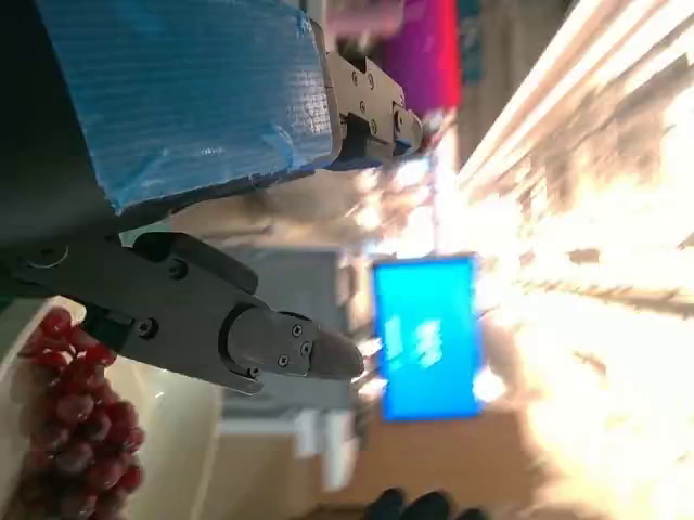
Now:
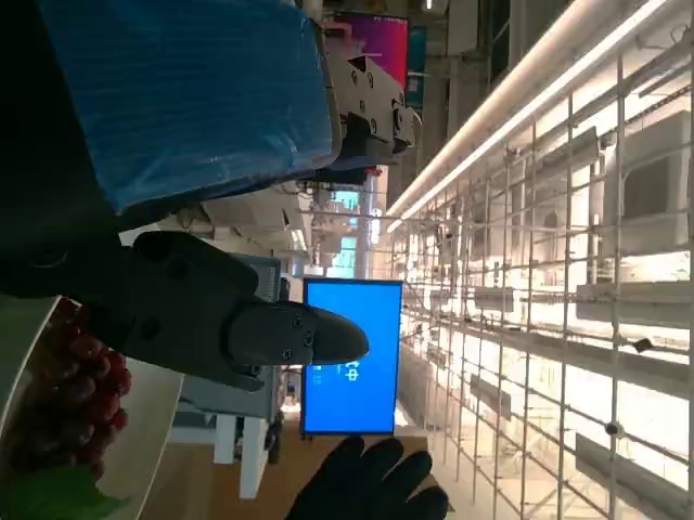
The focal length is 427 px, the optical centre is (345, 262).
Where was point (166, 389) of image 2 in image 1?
[200, 414]
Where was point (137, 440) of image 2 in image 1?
[173, 473]
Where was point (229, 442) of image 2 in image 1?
[311, 436]
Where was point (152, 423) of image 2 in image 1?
[188, 452]
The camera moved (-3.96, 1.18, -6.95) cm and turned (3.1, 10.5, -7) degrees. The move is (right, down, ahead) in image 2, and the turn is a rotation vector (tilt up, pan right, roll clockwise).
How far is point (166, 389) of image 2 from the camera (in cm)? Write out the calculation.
Same point in image 1: (200, 414)
Lens distortion: small
Corrected for the turn = (200, 414) rotated by (-3.1, -10.5, 7) degrees = (80, 430)
Disparity in x = 80 - 166 = -86 px
Pixels from centre = 80 - 345 = -265 px
Depth = (focal length × move right - pixels from centre × move ahead) / disparity = (427 × (-3.96) - (-265) × (-6.95)) / (-86) = (-1690.92 - 1841.75) / (-86) = -3532.67 / (-86) = 41.1 cm
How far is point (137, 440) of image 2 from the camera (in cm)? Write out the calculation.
Same point in image 1: (173, 473)
Lens distortion: small
Corrected for the turn = (173, 473) rotated by (-3.1, -10.5, 7) degrees = (36, 496)
Disparity in x = 36 - 137 = -101 px
Pixels from centre = 36 - 345 = -309 px
Depth = (focal length × move right - pixels from centre × move ahead) / disparity = (427 × (-3.96) - (-309) × (-6.95)) / (-101) = (-1690.92 - 2147.55) / (-101) = -3838.47 / (-101) = 38.0 cm
